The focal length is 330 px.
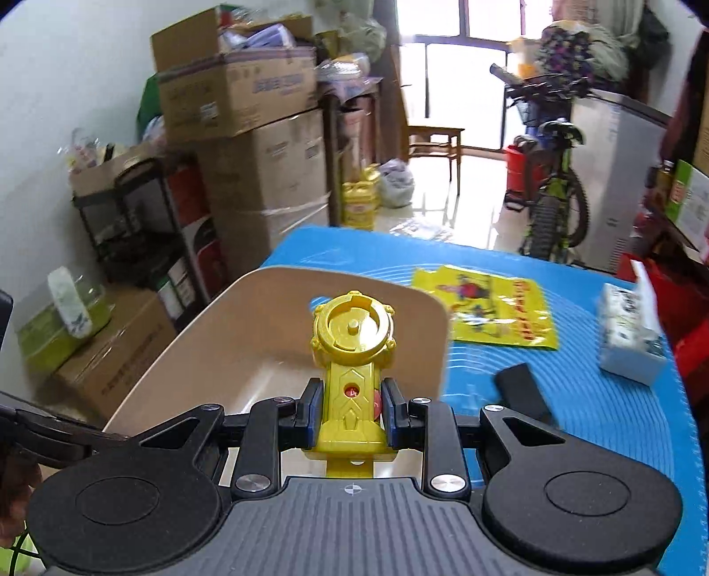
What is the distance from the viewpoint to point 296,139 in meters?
0.97

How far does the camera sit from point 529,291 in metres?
0.45

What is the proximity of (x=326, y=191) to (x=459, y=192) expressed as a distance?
107.1 cm

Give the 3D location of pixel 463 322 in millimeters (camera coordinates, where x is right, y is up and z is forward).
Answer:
(142, -12, 411)

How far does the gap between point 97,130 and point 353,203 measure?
1187 mm

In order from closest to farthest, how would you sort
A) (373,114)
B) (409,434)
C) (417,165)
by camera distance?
(409,434)
(373,114)
(417,165)

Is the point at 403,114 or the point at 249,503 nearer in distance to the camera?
the point at 249,503

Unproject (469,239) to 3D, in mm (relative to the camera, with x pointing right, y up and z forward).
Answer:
(576, 365, 1550)

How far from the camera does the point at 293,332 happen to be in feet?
1.17

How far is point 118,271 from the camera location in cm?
94.0

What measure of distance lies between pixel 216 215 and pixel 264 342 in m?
0.85

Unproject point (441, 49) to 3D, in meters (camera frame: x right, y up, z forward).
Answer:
(0.780, 2.350, 2.194)

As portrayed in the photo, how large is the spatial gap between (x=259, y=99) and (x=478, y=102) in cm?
259.1

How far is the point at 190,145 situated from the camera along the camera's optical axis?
88.0cm

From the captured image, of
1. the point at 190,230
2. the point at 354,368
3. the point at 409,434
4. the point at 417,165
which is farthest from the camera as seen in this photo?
the point at 417,165

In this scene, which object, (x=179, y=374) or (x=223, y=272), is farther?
(x=223, y=272)

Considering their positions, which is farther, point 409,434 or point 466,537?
point 409,434

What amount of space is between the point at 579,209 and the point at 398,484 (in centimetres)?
154.7

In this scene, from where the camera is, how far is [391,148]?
6.308 feet

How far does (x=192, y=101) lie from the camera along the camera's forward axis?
26.49 inches

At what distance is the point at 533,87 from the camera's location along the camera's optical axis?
90.0 centimetres

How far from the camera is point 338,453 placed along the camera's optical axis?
111mm

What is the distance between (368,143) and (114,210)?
140.8 centimetres
